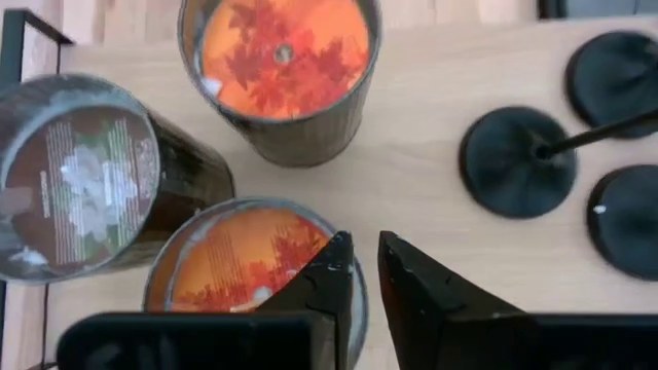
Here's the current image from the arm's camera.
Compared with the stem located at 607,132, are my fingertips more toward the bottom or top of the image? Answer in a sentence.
The fingertips are closer to the bottom edge than the stem located at 607,132.
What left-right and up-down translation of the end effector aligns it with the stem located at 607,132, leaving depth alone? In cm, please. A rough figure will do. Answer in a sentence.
To center the stem located at 607,132 on the tool axis, the gripper moves 10 cm to the right and 3 cm up.
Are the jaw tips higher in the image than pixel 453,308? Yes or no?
Yes.
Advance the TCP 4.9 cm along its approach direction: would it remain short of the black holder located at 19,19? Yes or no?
yes
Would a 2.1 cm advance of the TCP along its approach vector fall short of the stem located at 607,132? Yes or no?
yes
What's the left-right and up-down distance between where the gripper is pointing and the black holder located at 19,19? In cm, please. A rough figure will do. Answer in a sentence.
The alignment correction needed for the black holder located at 19,19 in the end effector's frame is 18 cm to the left and 8 cm up.
